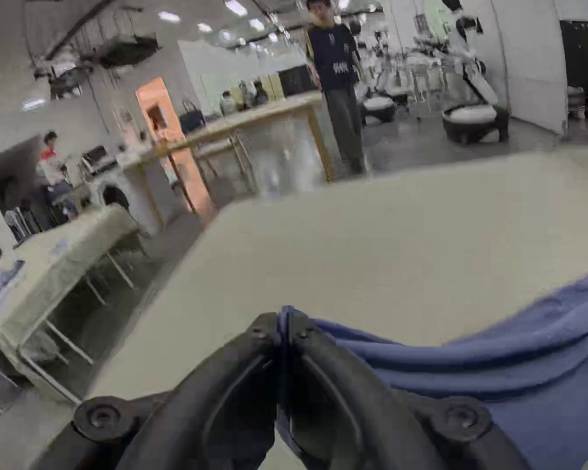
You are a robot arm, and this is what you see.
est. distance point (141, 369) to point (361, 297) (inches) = 21.1
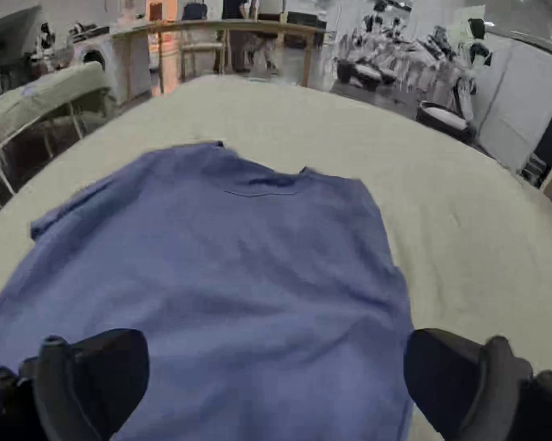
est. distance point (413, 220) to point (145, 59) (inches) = 105.6
